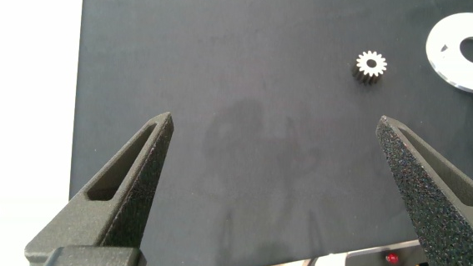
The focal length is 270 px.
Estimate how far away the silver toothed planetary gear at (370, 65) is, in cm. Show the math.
True size ≈ 4.6 cm
Edges: (360, 81), (378, 54)
Size in the image = √((378 - 360)² + (81 - 54)²) = 32 px
Depth = focal length × true size / size in the image = 270 × 4.6 / 32 = 38.8 cm
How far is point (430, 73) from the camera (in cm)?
40.8
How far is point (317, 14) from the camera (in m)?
0.456
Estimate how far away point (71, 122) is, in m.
0.408
